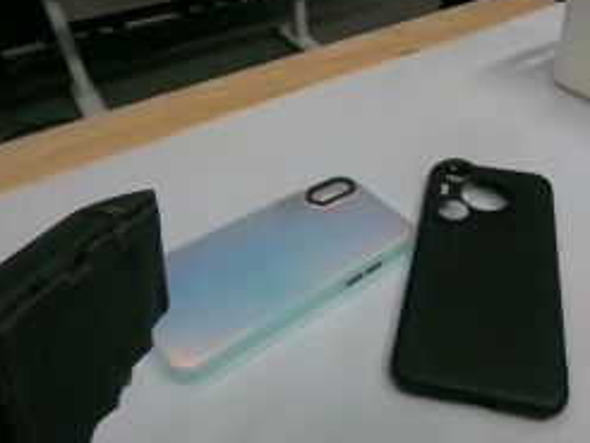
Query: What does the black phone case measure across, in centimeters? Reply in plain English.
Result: Probably around 7.5 cm.
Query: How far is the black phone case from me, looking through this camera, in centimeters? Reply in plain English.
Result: I'd say 23.5 cm.
